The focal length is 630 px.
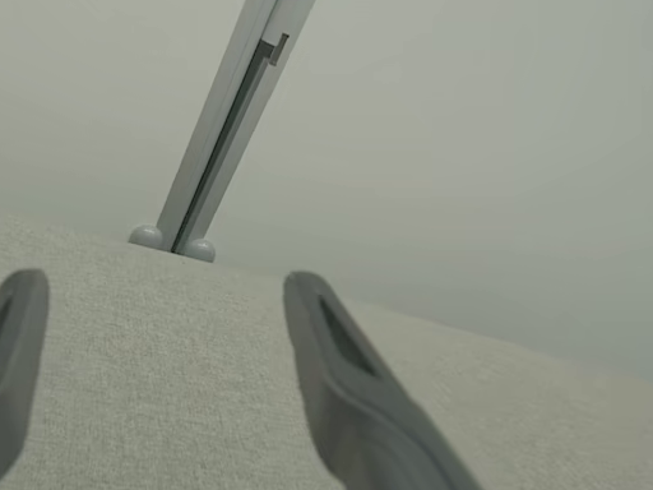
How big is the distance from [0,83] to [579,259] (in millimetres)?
780

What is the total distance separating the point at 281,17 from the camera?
0.650m

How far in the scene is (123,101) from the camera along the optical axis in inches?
24.90

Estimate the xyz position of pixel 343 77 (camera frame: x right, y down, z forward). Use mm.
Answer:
(17, -183, 700)

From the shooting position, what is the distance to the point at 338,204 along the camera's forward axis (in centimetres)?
78.3

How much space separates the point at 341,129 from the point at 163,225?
0.234 meters

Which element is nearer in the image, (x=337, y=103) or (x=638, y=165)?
(x=337, y=103)

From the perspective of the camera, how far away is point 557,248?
91.8 centimetres

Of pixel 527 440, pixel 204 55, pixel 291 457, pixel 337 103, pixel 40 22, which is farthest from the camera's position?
pixel 337 103

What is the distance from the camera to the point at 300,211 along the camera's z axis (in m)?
0.772

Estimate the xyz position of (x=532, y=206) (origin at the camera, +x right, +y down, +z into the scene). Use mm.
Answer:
(256, -49, 867)

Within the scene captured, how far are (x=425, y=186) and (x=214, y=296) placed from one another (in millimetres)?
444

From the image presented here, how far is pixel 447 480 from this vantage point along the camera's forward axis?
0.235 ft

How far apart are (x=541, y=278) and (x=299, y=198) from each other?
38.3cm

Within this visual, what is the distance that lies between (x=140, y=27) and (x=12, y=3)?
126 millimetres

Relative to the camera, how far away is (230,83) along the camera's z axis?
665 millimetres

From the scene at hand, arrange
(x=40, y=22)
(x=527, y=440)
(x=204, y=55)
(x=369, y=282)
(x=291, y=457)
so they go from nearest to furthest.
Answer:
1. (x=291, y=457)
2. (x=527, y=440)
3. (x=40, y=22)
4. (x=204, y=55)
5. (x=369, y=282)

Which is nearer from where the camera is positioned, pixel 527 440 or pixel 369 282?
pixel 527 440

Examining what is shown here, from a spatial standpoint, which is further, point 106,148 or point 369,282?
point 369,282

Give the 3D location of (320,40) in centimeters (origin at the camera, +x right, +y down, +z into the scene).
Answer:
(-0.7, -21.6, 67.1)

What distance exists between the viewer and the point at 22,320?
8.2 cm

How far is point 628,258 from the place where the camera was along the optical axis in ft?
3.170

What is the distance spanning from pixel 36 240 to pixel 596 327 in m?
0.879
